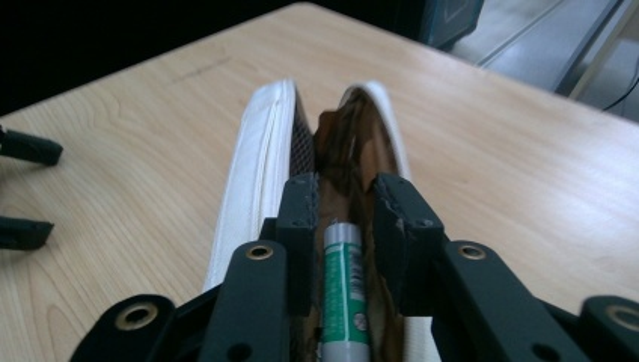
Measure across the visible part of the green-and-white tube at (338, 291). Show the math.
Real size ≈ 2.2 cm
Edges: (324, 291), (363, 291)
Size in pixels = 363 − 324 = 39 px
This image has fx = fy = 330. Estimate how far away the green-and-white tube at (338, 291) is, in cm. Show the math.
Distance = focal length × real size ÷ size in pixels = 330 × 2.2 ÷ 39 = 18.6 cm
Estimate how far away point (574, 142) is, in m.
0.307
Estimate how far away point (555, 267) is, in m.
0.223
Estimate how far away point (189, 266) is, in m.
0.230
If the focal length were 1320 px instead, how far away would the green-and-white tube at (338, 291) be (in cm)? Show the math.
Distance = focal length × real size ÷ size in pixels = 1320 × 2.2 ÷ 39 = 74.5 cm
